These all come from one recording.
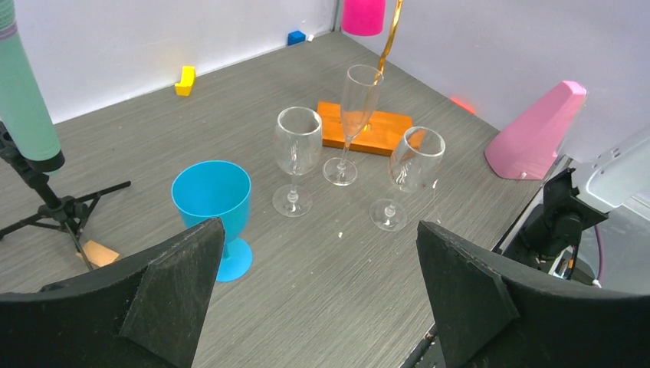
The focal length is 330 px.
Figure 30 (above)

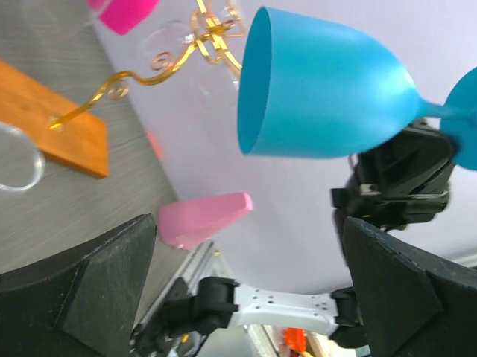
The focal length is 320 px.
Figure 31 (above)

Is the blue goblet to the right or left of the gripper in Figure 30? left
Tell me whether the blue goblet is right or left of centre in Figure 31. right
